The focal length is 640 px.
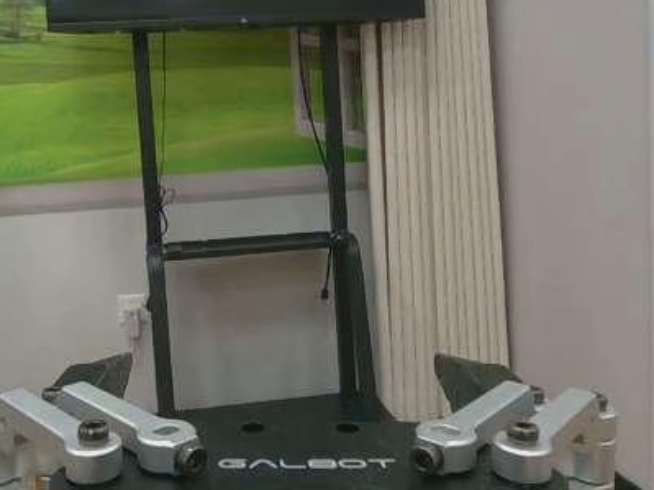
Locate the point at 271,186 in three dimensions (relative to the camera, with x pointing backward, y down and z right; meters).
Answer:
(-1.903, -0.176, -0.169)

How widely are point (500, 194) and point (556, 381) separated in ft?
1.799

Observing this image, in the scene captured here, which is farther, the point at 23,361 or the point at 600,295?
the point at 23,361

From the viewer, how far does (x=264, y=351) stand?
196.6 centimetres

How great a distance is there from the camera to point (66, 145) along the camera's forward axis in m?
1.764

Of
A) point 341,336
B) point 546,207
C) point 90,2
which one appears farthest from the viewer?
point 341,336

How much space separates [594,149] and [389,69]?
570 millimetres

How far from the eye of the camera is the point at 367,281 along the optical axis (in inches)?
76.67

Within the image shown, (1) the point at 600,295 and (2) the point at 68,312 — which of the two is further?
(2) the point at 68,312

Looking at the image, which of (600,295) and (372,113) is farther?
(372,113)

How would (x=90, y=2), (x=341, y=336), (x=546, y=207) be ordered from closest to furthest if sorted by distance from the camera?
(x=90, y=2) → (x=546, y=207) → (x=341, y=336)

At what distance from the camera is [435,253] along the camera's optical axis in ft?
6.166

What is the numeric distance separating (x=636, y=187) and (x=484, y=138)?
520mm

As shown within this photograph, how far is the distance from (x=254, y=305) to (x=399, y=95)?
0.743 metres

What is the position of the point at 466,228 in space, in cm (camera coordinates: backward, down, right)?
(-188.1, -4.8, 39.0)

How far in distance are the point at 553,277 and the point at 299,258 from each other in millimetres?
701

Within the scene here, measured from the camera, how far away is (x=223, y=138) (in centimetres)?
185.5

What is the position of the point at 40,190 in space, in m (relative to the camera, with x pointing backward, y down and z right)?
(-1.766, -0.155, -0.827)

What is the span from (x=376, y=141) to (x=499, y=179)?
0.387 m

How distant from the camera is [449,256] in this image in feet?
6.175

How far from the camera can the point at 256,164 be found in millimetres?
1885

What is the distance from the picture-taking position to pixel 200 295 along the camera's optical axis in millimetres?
1904

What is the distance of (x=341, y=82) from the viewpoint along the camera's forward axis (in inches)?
73.86
